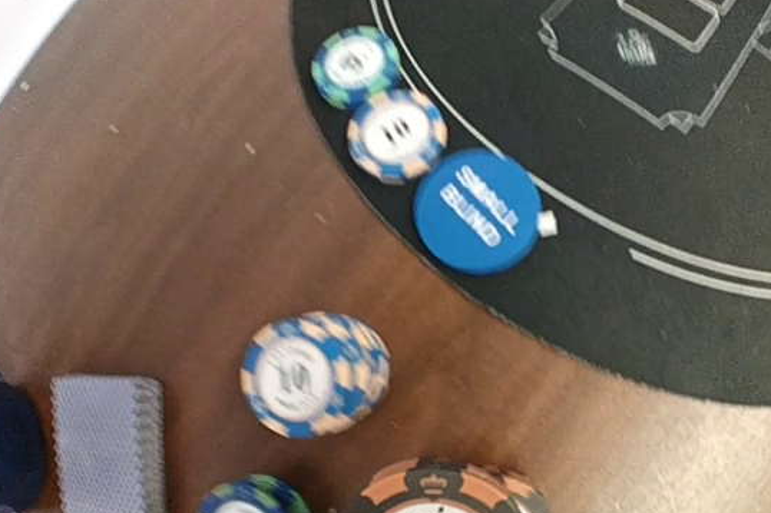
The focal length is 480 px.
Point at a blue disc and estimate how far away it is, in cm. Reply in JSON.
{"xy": [479, 201], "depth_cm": 18.4}
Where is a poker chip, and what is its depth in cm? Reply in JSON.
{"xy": [396, 132], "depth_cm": 19.1}
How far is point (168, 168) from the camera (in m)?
0.22
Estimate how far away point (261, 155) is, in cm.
21.1
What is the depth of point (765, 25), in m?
0.18
